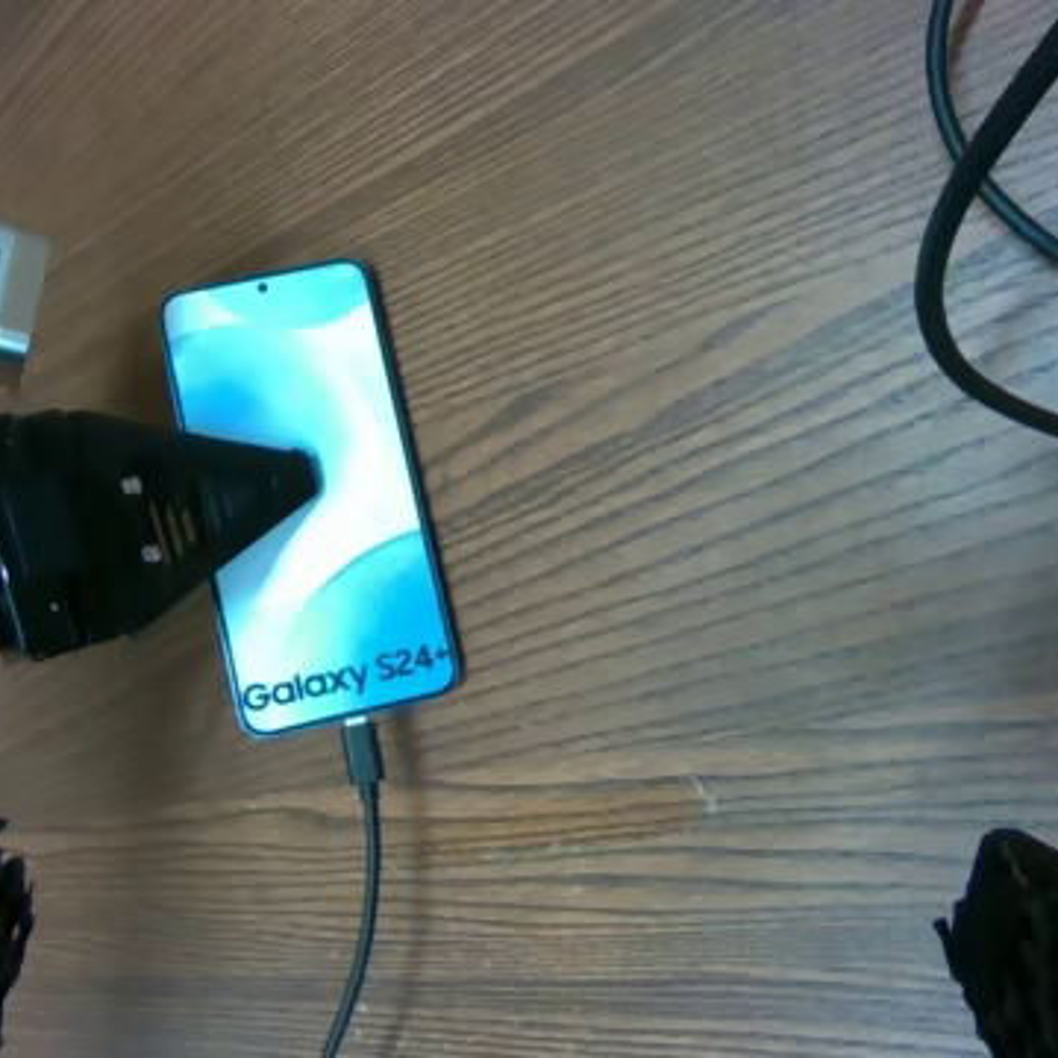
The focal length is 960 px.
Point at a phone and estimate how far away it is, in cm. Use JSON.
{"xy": [283, 371], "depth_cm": 34.1}
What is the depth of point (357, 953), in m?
0.35
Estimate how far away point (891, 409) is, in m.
0.26
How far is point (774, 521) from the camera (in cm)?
27.7
